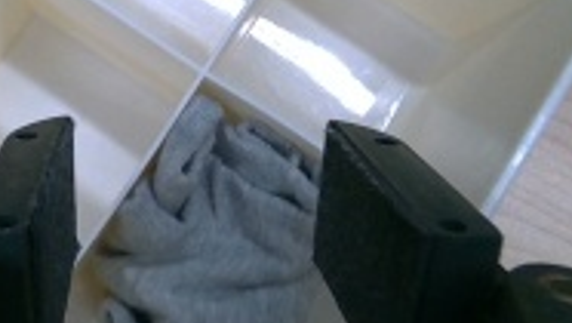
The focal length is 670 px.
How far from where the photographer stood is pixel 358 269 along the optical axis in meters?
0.091

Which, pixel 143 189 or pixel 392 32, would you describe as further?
pixel 392 32

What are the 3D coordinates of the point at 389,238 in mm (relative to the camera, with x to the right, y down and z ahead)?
(11, 9, 82)

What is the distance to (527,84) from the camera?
15.0 centimetres

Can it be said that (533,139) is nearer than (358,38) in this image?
Yes

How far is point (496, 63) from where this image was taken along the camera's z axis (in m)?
0.176

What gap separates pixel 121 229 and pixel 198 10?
0.074 m

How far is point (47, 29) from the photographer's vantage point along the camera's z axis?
192mm

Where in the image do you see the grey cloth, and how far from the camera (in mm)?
[213, 259], 166 mm

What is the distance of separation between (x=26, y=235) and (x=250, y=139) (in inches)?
4.25

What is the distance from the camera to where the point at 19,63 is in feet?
0.621

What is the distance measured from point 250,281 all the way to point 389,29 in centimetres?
9.2

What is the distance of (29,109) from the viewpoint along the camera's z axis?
7.42 inches

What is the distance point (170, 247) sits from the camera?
16.5cm

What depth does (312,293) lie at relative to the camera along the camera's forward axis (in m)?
0.175

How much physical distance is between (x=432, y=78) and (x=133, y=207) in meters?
0.099

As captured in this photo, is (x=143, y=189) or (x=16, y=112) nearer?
(x=143, y=189)

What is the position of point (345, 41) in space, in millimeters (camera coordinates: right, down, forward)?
(17, -36, 210)
